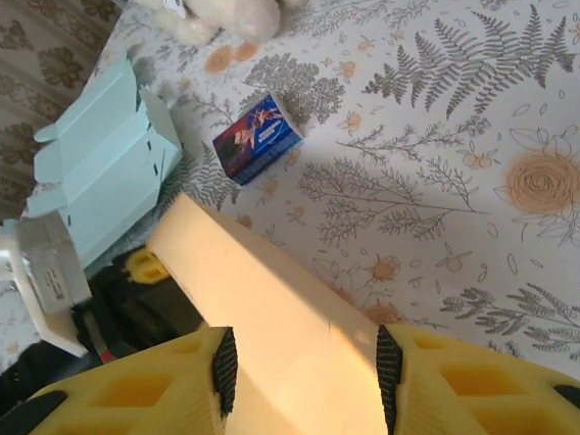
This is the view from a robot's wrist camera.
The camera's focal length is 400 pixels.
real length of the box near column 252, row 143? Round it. about 7 centimetres
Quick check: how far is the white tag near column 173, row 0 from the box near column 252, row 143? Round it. about 21 centimetres
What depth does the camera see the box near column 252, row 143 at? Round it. about 36 centimetres
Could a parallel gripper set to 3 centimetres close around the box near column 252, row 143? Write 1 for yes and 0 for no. 0
